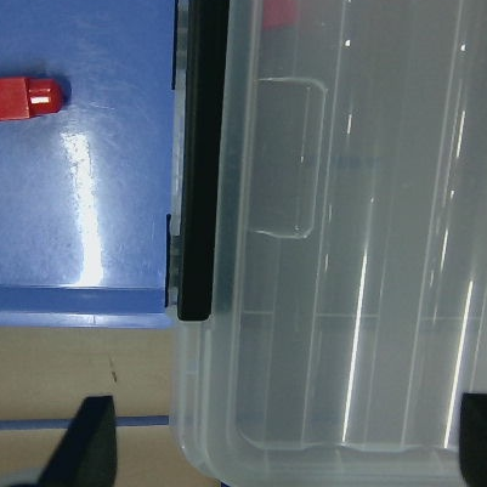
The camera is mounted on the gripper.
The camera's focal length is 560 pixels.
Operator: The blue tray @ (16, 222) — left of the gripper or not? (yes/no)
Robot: Yes.
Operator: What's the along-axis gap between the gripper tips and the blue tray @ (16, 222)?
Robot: Approx. 0.307 m.
